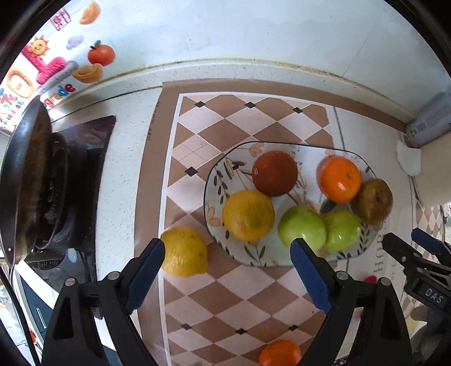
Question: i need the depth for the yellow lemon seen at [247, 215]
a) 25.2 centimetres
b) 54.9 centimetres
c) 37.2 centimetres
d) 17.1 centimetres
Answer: d

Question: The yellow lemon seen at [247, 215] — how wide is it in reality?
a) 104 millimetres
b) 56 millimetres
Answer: b

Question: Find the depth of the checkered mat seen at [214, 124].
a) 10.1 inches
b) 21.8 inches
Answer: a

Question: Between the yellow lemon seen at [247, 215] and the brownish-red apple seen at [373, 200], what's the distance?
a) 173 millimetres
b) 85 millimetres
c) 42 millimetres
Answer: a

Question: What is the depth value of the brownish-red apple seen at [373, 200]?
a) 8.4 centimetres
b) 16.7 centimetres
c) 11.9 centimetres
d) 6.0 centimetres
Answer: b

